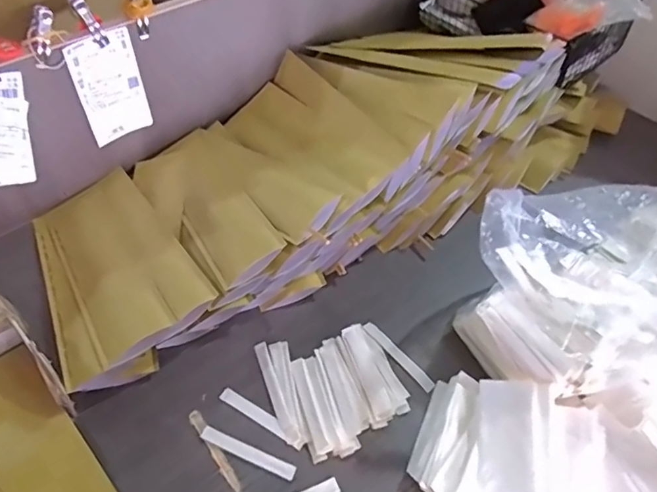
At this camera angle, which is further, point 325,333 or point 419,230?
point 419,230

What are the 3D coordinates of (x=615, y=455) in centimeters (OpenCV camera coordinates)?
(23.3, 17.1, 44.3)

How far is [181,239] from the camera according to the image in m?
0.576

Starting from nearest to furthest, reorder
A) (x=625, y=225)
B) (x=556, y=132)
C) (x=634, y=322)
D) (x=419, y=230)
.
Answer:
(x=634, y=322)
(x=625, y=225)
(x=419, y=230)
(x=556, y=132)

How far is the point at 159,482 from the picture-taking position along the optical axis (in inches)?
17.49

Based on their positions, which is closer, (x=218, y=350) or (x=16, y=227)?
(x=218, y=350)

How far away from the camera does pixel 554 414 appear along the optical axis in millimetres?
447

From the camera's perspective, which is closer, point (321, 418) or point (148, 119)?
point (321, 418)

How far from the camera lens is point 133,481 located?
44.0cm

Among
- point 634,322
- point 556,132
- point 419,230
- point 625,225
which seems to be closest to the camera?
point 634,322

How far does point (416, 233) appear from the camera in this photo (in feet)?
2.016

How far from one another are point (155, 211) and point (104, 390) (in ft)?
0.700

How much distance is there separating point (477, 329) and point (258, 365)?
21.7 cm

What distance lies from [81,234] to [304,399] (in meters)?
0.337

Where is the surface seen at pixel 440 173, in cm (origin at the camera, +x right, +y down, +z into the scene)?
(12.8, -8.4, 60.8)

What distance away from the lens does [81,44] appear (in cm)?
53.3

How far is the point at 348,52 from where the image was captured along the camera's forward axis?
71.9cm

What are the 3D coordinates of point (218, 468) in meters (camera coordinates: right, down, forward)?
(-0.099, 0.199, 0.459)

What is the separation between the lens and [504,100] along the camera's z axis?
0.603 meters

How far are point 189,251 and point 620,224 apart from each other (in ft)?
1.444

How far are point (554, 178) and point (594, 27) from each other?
0.632 ft

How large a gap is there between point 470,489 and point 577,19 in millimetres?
586

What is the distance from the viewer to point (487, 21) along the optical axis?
0.754 m
